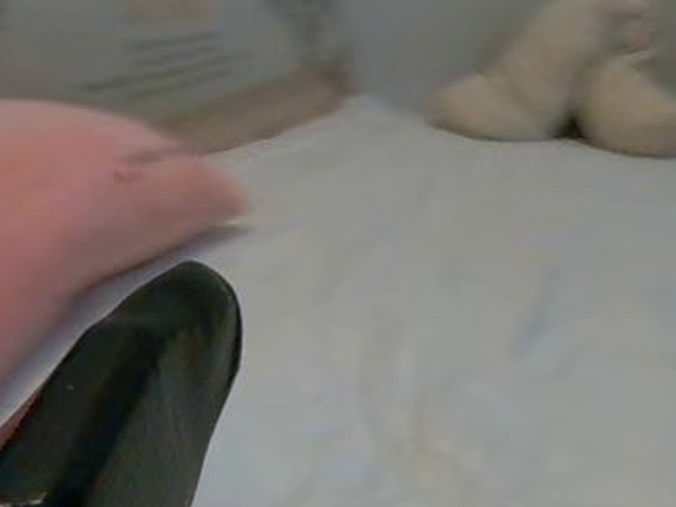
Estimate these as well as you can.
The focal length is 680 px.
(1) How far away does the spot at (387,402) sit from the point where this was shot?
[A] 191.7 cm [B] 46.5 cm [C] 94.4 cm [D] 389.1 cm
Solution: [B] 46.5 cm
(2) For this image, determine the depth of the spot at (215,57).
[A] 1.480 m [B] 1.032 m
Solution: [B] 1.032 m
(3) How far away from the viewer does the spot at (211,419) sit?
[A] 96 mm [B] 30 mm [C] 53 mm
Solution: [A] 96 mm
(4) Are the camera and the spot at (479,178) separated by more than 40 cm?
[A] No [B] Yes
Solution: [B] Yes
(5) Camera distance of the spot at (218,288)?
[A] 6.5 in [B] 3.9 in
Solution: [B] 3.9 in
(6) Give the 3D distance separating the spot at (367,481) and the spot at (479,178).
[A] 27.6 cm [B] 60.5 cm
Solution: [B] 60.5 cm
